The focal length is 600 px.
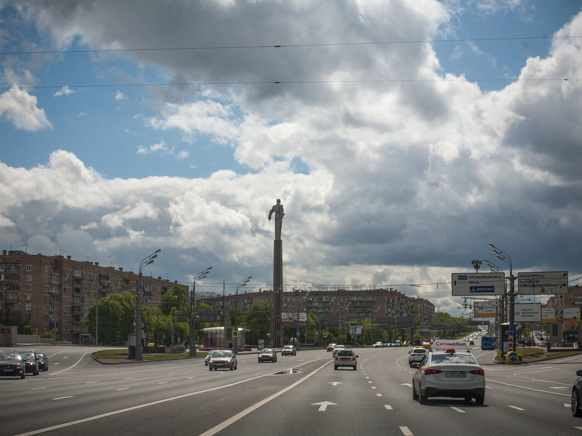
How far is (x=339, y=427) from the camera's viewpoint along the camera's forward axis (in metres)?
11.6

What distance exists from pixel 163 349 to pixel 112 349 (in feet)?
28.2

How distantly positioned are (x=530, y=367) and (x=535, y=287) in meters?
13.1

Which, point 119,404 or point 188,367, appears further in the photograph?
point 188,367

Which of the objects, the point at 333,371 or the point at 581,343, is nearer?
the point at 333,371

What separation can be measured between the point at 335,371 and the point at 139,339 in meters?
21.0

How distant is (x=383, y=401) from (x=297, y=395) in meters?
3.32

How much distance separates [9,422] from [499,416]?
34.9 ft

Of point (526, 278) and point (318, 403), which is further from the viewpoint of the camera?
point (526, 278)

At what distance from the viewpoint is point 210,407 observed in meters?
15.4

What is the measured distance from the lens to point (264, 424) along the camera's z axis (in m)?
11.9

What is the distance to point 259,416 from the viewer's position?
13462 millimetres

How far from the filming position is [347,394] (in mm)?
20567

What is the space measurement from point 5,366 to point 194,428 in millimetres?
24728

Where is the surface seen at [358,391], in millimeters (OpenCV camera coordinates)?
(2510, 6415, 22307)

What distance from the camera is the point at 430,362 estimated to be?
55.4 ft

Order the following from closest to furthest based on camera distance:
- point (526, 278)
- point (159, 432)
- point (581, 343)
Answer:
point (159, 432), point (526, 278), point (581, 343)

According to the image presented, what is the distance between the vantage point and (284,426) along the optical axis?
11.6 metres

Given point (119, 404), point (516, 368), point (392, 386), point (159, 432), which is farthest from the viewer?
point (516, 368)

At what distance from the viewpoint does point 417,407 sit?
15839mm

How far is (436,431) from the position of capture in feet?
36.5

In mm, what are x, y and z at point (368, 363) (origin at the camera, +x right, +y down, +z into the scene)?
(7174, 13596, 56105)

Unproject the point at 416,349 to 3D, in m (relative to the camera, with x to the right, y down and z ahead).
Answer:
(10.85, 11.35, 52.11)
